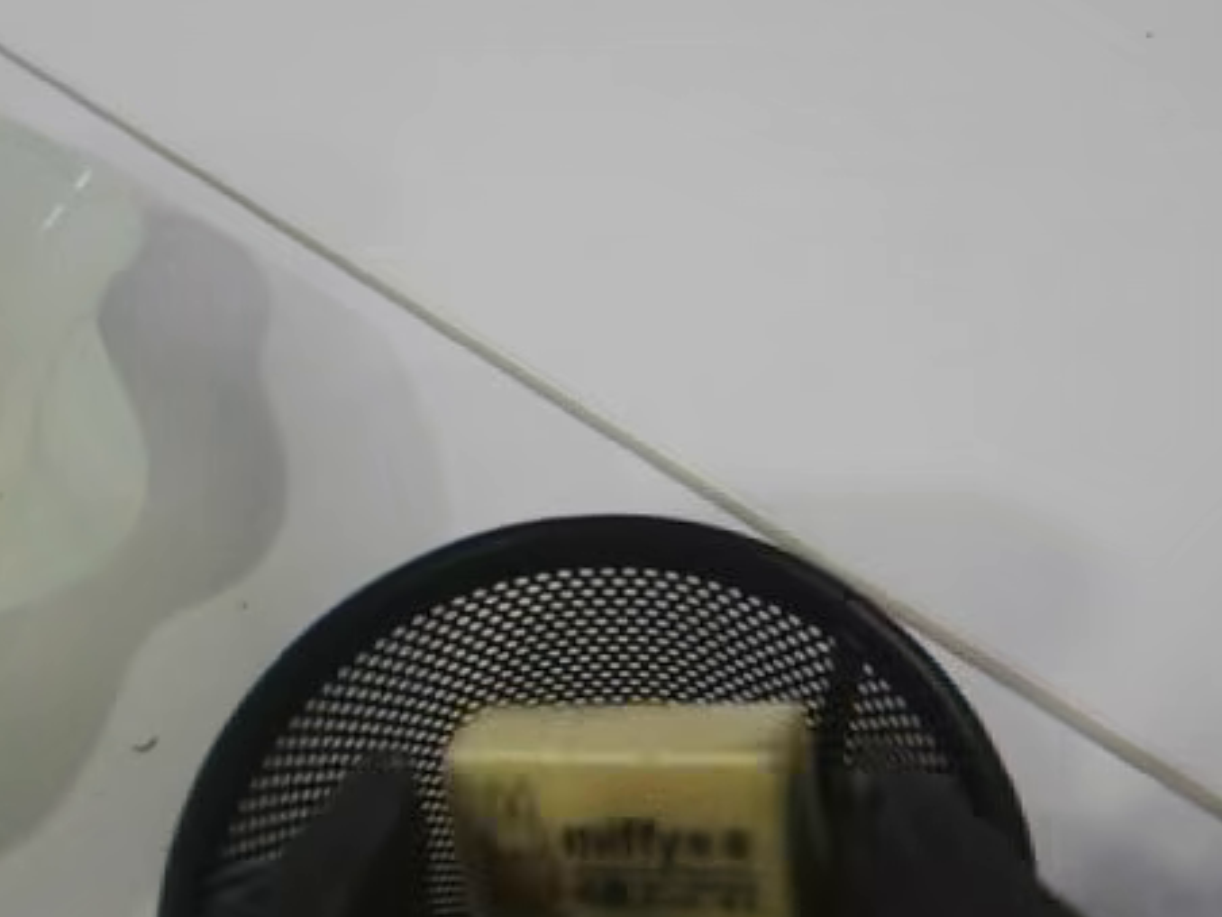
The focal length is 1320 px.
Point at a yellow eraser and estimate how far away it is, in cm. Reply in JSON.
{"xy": [631, 834], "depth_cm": 11.1}
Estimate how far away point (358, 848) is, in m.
0.096
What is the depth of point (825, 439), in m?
0.288
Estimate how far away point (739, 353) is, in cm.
30.3
